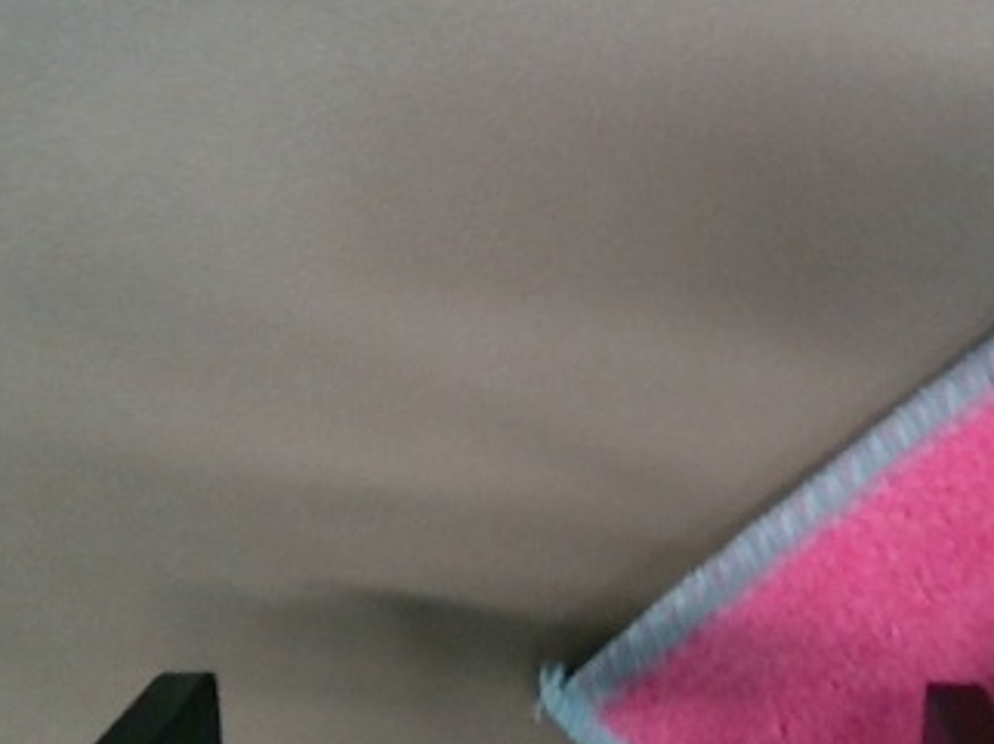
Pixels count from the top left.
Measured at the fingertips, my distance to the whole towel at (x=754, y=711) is 3.0 cm.
